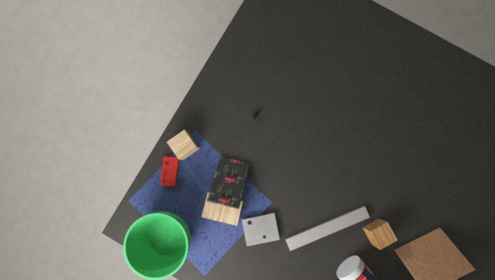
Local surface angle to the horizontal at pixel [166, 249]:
0 deg
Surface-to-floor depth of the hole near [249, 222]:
0.010 meters
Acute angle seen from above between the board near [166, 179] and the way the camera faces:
5 deg
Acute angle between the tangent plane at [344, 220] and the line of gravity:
90 deg
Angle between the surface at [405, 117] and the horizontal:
0 deg
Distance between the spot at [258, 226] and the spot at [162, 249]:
0.234 meters
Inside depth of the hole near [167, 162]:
0.004 meters
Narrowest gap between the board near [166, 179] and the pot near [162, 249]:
0.062 meters
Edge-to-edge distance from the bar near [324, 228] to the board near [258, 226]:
0.014 meters
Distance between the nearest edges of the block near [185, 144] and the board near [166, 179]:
0.005 meters
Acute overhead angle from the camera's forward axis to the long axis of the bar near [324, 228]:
67 deg
